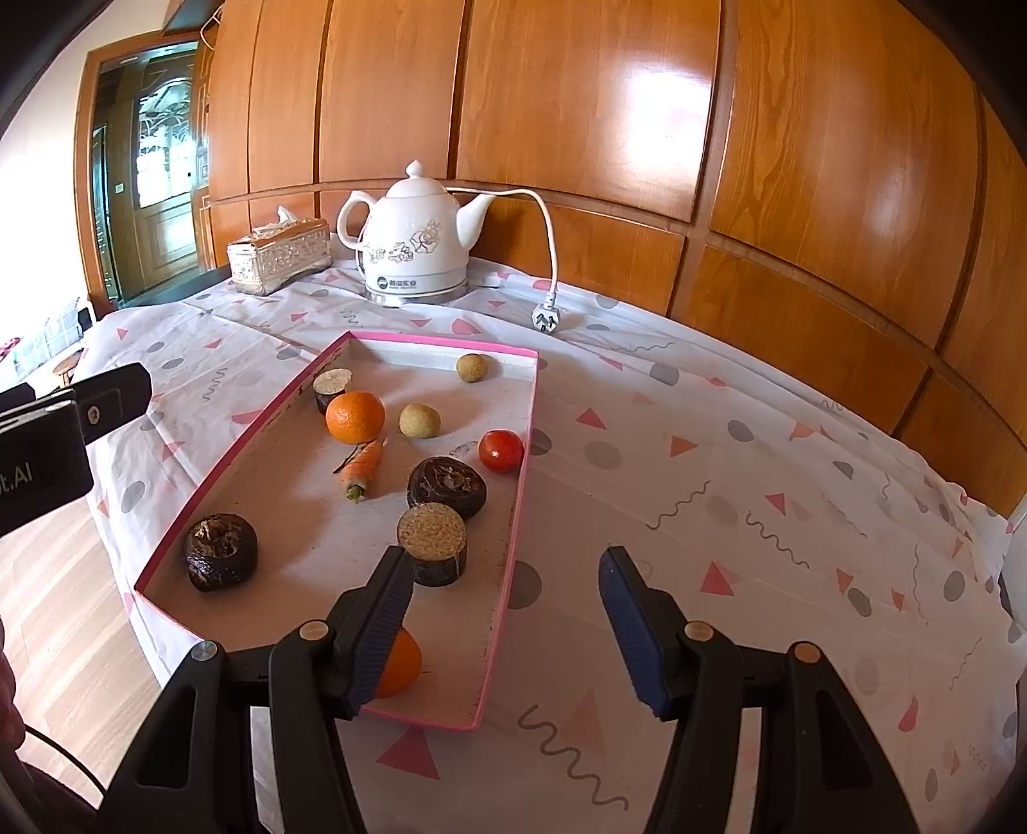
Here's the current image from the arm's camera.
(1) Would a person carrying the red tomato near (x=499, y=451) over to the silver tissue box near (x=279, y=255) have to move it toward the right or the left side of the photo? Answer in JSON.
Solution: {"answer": "left"}
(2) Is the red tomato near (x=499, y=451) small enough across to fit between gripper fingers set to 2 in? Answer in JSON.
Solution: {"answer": true}
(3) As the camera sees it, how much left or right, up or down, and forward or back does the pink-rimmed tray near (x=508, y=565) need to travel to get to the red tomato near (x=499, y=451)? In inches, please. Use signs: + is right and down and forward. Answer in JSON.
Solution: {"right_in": -0.2, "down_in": -2.0, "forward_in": 2.9}
